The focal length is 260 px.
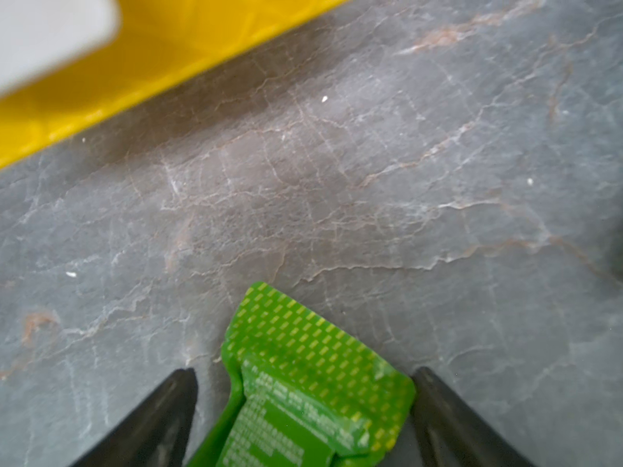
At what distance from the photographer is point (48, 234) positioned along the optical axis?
5.17 inches

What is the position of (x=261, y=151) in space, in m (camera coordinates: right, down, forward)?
(-0.025, -0.039, 0.130)

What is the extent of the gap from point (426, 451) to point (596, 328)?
0.247ft

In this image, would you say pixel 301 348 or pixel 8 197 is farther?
pixel 8 197

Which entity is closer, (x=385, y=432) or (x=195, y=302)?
(x=385, y=432)

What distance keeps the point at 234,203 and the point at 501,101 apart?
13.2 cm

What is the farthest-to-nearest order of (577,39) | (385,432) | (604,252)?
(577,39)
(604,252)
(385,432)

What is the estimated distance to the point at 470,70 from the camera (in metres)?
0.129

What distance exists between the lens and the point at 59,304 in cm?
12.1

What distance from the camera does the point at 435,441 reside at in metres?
0.081

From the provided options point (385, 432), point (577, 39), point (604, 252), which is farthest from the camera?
point (577, 39)

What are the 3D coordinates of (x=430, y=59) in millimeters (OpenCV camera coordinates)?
(59, -81, 132)

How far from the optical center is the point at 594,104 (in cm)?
11.8

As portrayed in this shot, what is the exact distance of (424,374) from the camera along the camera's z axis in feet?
0.295

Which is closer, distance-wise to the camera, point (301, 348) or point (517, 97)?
point (301, 348)

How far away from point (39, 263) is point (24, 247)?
0.014 m

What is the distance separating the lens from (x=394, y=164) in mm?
121

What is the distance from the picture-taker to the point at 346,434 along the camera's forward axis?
78 millimetres

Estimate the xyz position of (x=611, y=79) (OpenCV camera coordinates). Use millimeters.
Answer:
(132, -64, 120)

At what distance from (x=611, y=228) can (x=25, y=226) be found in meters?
0.272

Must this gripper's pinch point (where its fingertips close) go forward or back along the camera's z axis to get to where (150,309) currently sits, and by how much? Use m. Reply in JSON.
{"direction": "forward", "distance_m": 0.021}

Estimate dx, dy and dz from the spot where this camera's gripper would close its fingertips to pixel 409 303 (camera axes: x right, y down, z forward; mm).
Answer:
(42, -24, 11)

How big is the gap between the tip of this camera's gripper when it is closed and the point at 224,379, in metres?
0.035

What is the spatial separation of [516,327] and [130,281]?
0.539 feet

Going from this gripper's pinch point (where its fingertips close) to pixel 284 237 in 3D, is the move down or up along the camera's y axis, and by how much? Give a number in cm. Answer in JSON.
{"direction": "up", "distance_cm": 4.9}

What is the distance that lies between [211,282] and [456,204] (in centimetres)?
11.2

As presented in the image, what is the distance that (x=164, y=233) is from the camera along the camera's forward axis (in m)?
0.125
